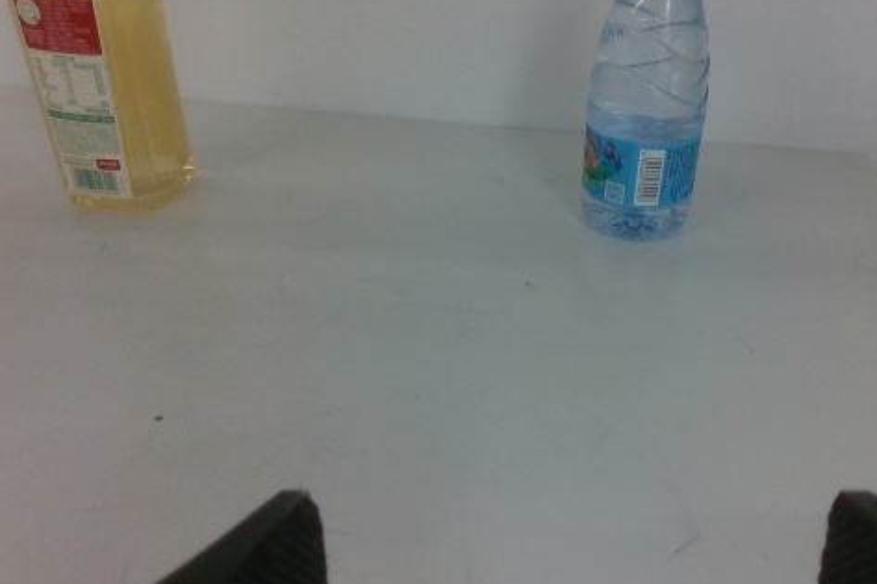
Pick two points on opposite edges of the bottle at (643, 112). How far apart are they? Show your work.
Physical size ≈ 6.3 cm
Endpoints: (587, 109), (704, 117)
Size in the image = √((704 - 587)² + (117 - 109)²) = 117 px
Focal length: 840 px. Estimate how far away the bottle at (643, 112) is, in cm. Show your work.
Distance from the camera = focal length × physical size / size in the image = 840 × 6.3 / 117 = 45.2 cm
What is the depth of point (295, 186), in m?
0.521
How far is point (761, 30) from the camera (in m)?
0.571
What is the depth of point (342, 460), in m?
0.317
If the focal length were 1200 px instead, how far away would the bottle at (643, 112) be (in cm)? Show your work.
Distance from the camera = focal length × physical size / size in the image = 1200 × 6.3 / 117 = 64.6 cm
